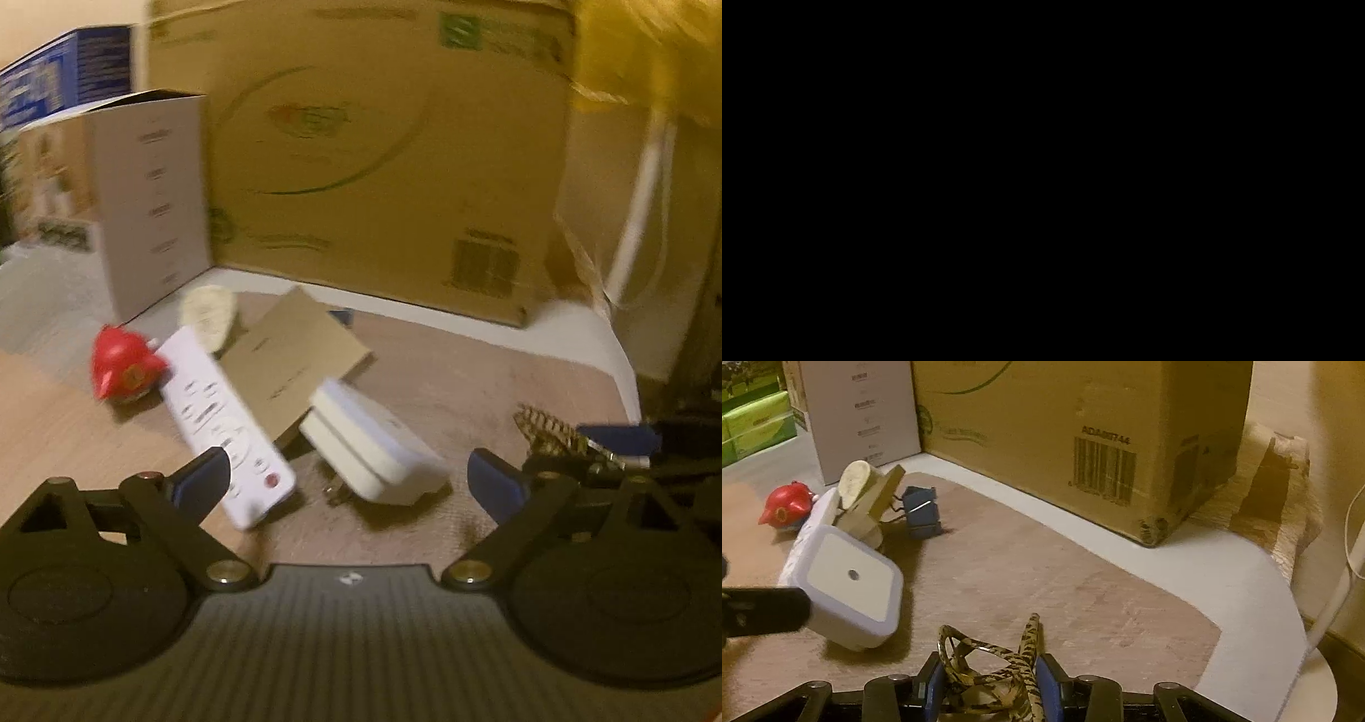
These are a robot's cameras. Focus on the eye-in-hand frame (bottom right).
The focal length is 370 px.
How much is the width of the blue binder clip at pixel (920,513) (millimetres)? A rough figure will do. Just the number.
27
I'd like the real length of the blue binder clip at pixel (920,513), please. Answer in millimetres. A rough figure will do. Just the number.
42
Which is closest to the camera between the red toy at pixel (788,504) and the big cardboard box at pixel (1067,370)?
big cardboard box
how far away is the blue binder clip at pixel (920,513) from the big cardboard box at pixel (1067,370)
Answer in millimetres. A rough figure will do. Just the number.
155
